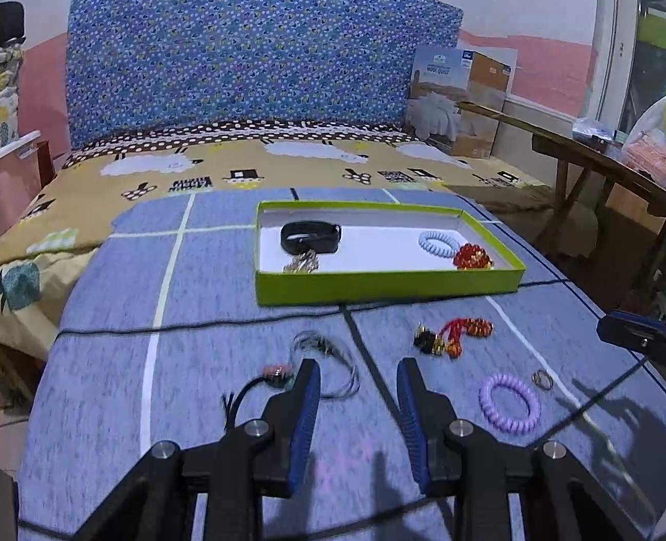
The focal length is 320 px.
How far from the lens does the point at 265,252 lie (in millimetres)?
328

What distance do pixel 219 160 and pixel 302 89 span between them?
70.0cm

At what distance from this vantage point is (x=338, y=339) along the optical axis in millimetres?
235

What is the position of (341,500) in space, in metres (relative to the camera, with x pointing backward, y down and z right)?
(-0.132, 0.119, 0.002)

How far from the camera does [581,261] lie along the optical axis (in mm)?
972

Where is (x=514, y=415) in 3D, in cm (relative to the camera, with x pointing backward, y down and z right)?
(-18.2, 10.4, 12.9)

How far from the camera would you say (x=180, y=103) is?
1.121 meters

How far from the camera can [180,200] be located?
16.83 inches

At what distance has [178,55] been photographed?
0.992m

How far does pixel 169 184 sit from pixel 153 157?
33.0 cm

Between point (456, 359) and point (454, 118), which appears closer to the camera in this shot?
point (456, 359)

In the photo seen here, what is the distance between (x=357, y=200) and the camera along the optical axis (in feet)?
1.553

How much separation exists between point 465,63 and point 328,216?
3.929 feet

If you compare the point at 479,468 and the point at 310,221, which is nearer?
the point at 479,468

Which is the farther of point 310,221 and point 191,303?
point 310,221

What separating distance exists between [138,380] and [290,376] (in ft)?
0.354

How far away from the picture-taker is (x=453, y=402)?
0.193m

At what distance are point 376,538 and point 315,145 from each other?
3.812 ft

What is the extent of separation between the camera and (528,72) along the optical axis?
111.2 cm

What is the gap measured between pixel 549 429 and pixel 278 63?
1509 millimetres

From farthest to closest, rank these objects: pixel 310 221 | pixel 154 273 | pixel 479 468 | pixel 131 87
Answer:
pixel 131 87 > pixel 310 221 > pixel 154 273 > pixel 479 468

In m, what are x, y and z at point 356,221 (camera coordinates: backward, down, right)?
(-0.395, -0.062, 0.029)

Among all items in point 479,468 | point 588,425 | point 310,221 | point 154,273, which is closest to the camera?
point 479,468
